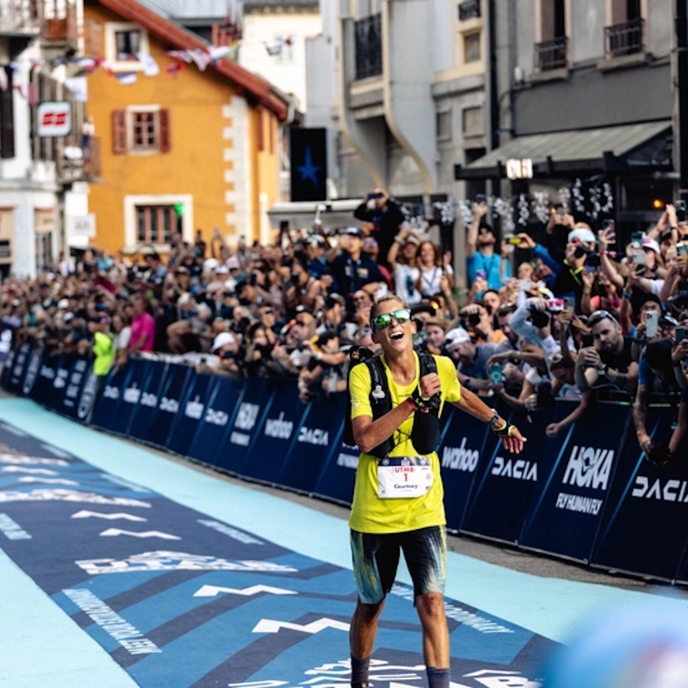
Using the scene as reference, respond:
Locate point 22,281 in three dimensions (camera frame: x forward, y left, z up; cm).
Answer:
(3953, 743, 145)

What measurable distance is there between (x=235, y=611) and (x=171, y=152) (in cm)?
4794

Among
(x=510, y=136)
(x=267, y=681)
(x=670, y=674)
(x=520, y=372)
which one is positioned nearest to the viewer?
(x=670, y=674)

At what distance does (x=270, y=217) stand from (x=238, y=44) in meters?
19.6

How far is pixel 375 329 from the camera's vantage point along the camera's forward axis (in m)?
7.40

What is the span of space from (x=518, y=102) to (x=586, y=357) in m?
13.5

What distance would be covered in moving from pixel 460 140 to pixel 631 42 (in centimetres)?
617

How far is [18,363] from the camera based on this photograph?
33.8m

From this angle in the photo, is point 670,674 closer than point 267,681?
Yes

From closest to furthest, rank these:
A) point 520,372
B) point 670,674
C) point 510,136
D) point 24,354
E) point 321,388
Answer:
point 670,674 → point 520,372 → point 321,388 → point 510,136 → point 24,354

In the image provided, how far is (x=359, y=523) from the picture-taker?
24.4 feet

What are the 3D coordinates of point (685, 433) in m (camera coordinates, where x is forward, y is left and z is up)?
(10.86, -2.17, -0.57)

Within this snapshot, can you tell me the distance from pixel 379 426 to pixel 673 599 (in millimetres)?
3335

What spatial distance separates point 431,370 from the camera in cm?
746

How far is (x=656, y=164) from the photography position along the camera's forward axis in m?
19.6

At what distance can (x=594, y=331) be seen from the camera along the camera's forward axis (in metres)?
11.7

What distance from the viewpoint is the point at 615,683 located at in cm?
283

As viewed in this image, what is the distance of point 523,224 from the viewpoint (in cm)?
2312

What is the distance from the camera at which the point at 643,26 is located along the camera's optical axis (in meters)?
20.6

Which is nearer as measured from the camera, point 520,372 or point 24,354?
point 520,372

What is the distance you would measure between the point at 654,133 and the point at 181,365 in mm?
6971

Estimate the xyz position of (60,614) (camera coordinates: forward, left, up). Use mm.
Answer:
(10344, 1711, -1634)

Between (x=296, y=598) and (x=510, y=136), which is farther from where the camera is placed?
(x=510, y=136)
